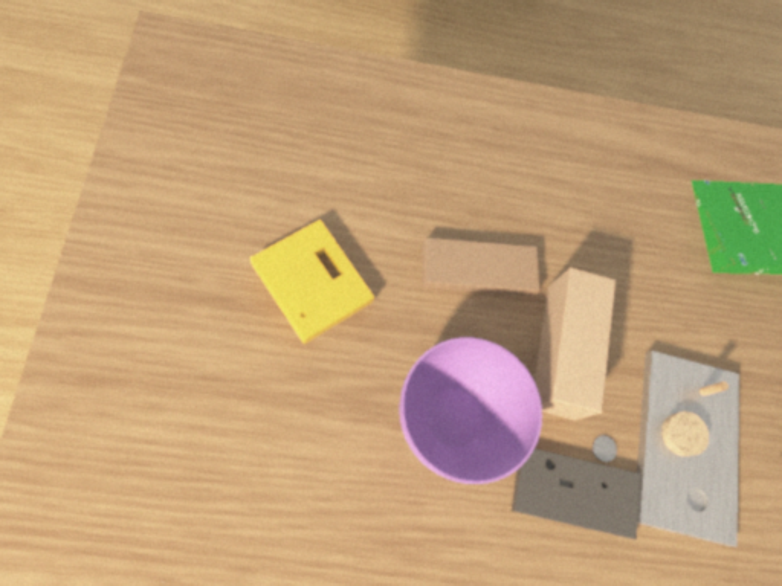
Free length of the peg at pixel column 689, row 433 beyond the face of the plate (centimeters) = 1
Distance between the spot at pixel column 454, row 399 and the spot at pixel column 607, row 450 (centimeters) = 14
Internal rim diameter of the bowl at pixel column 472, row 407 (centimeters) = 10
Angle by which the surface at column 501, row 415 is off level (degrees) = 48
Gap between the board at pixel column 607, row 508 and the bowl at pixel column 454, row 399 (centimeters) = 2
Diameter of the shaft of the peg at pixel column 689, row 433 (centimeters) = 4
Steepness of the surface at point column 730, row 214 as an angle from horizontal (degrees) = 12
